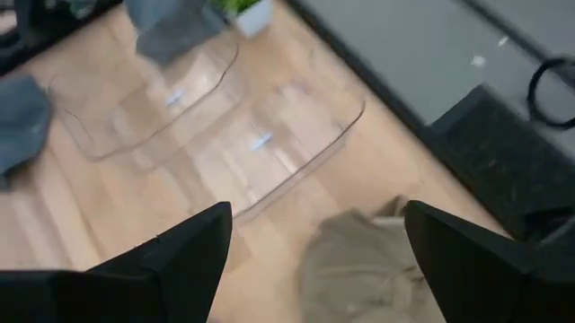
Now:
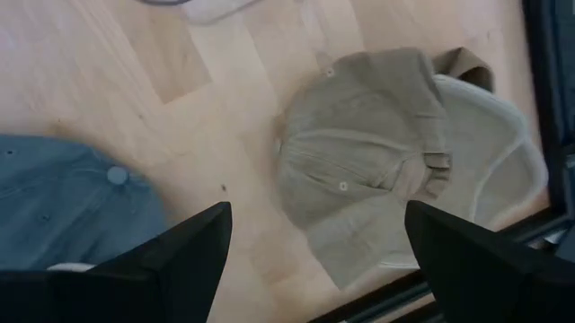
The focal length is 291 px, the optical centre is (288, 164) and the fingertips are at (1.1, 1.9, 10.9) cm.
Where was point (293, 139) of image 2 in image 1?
[308, 280]
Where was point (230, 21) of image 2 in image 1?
[258, 218]
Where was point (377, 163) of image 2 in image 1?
[371, 285]
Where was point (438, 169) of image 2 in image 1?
[418, 279]
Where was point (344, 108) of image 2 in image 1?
[337, 250]
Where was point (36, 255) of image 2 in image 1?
out of view
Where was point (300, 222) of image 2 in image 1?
out of view
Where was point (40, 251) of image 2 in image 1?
out of view
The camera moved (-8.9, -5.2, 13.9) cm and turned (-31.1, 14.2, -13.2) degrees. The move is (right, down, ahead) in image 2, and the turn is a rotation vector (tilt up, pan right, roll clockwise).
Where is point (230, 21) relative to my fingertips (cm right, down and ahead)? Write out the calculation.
Match in image 1: (258, 218)
Lens distortion: small
Corrected for the turn = (258, 218) rotated by (31.1, -14.2, 13.2) degrees = (183, 34)
Shift in x = 183 - 230 = -47 px
Pixels from centre = 183 - 288 = -105 px
Depth = (focal length · move right - pixels from centre · move ahead) / shift = (291 · (-8.9) - (-105) · 13.9) / (-47) = (-2589.9 - (-1459.5)) / (-47) = -1130.4 / (-47) = 24.1 cm
Right of the camera ≈ -4.8 cm
Down from the camera ≈ -12.1 cm
From the fingertips = (right, down, depth) - fingertips = (-4.8, -12.1, 24.1) - (1.1, 1.9, 10.9) = (-5.9, -14.0, 13.2) cm
Is that point where the fingertips would close? no
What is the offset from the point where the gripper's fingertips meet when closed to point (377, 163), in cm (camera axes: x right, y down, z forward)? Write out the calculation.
Match in image 1: (371, 285)
Lens distortion: small
Corrected for the turn = (371, 285) rotated by (31.1, -14.2, 13.2) degrees = (283, 126)
Shift in x = 283 - 377 = -94 px
Pixels from centre = 283 - 288 = -5 px
Depth = (focal length · move right - pixels from centre · move ahead) / shift = (291 · (-8.9) - (-5) · 13.9) / (-94) = (-2589.9 - (-69.5)) / (-94) = -2520.4 / (-94) = 26.8 cm
Right of the camera = (x - centre x) · depth / focal length = (377 - 288) · 26.8 / 291 = 8.2 cm
Down from the camera = (y - centre y) · depth / focal length = (163 - 164) · 26.8 / 291 = -0.1 cm
From the fingertips = (right, down, depth) - fingertips = (8.2, -0.1, 26.8) - (1.1, 1.9, 10.9) = (7.1, -2.0, 15.9) cm
Is that point where the fingertips would close? no
